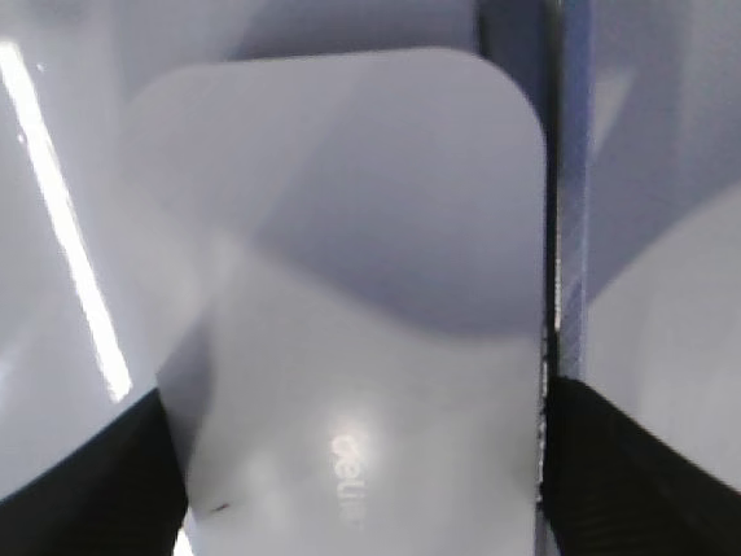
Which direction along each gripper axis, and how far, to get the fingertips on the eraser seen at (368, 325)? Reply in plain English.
0.000 m right, 0.030 m up and 0.018 m back from the fingertips.
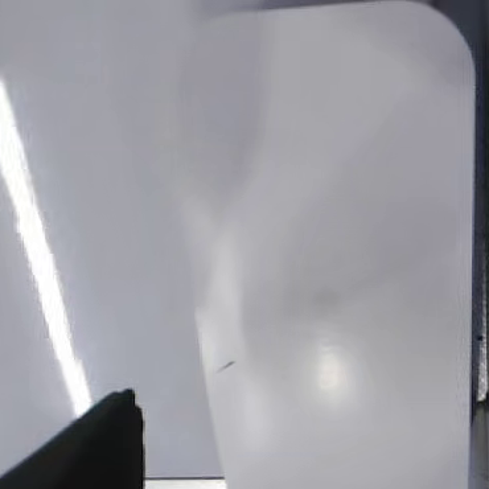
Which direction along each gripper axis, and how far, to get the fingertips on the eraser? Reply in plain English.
0.002 m right, 0.023 m up and 0.025 m forward from the fingertips.
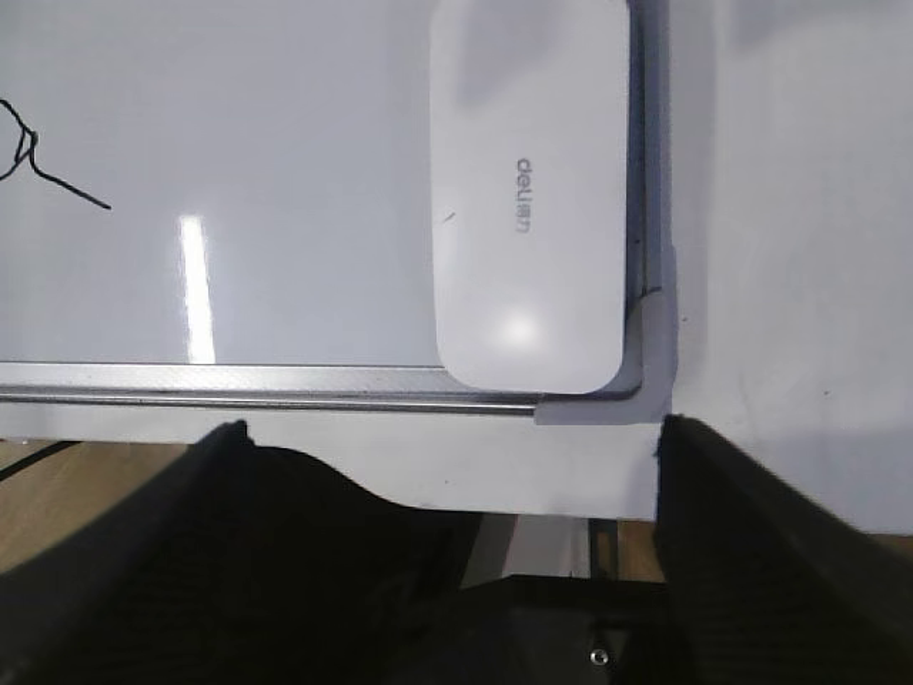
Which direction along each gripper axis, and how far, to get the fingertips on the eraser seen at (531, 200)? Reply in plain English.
0.026 m right, 0.017 m up and 0.110 m forward from the fingertips.
